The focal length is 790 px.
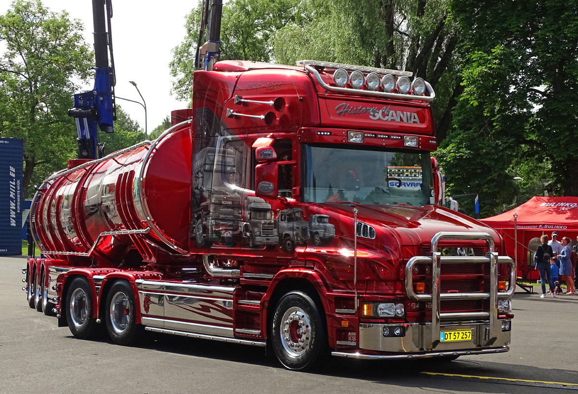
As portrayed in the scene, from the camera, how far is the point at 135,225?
12.7 meters

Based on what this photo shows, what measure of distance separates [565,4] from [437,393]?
84.1 feet

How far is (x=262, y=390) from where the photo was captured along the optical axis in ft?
26.7

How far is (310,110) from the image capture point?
377 inches

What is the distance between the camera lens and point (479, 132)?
33000 millimetres

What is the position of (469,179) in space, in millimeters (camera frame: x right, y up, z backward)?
(7518, 728, -32938)

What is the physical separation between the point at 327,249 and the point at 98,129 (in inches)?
518

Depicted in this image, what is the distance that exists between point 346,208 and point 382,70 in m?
2.36

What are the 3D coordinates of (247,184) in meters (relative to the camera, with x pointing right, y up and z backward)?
(-0.53, 0.16, -10.15)

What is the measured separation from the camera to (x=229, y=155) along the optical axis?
10570mm

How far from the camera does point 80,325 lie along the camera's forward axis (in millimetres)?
13547

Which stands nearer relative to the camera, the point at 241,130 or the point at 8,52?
the point at 241,130

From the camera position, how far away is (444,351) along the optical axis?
29.1ft

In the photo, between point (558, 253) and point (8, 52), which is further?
point (8, 52)

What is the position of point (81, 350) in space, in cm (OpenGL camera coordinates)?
(-303, -225, -1155)

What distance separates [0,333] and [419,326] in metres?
7.88

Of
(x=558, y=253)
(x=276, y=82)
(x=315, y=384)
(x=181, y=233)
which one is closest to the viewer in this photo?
(x=315, y=384)

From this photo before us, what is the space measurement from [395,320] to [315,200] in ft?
5.72

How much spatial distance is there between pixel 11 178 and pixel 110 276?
105 ft

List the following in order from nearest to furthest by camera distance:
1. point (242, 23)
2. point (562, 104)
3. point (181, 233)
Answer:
point (181, 233)
point (562, 104)
point (242, 23)

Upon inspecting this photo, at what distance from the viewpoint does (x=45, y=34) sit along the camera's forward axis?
6109 cm

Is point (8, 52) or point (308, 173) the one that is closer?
point (308, 173)

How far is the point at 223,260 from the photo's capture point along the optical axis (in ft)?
35.8
